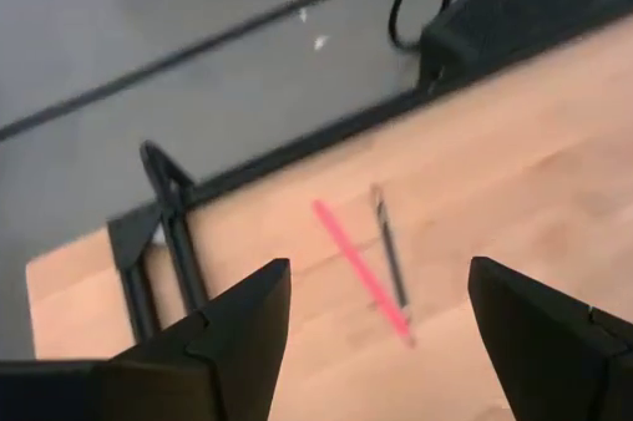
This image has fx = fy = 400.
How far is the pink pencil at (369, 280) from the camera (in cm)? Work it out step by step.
Actual span ≈ 17.4 cm
Edges: (314, 202), (413, 342)
Span in pixels = sqrt((413 - 314)^2 + (342 - 202)^2) = 171 px
Distance = focal length * actual span / span in pixels = 400 * 17.4 / 171 = 40.7 cm
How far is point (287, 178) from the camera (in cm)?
45.2
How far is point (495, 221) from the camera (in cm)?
41.0
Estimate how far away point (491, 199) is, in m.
0.418
